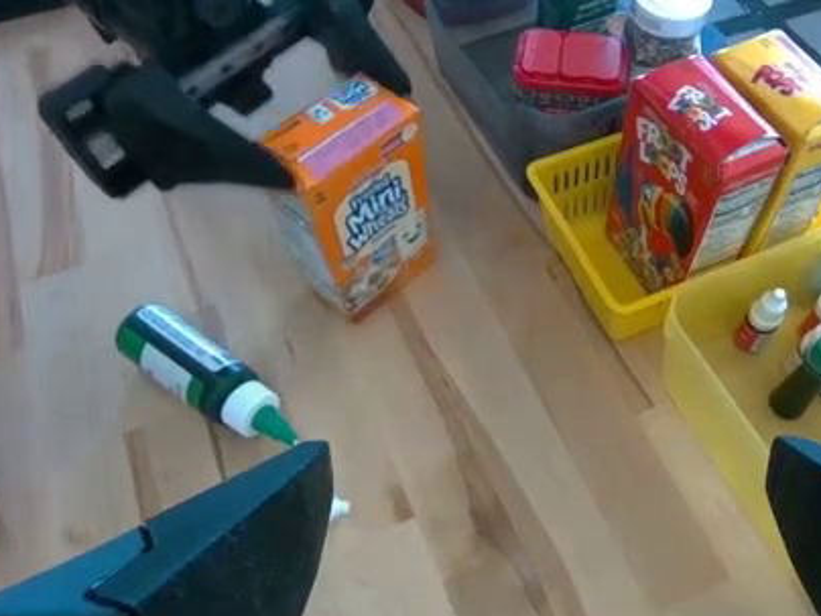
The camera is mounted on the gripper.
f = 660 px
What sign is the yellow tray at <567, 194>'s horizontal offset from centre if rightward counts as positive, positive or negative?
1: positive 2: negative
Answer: 1
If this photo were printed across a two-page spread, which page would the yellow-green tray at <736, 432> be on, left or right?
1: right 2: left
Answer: 1
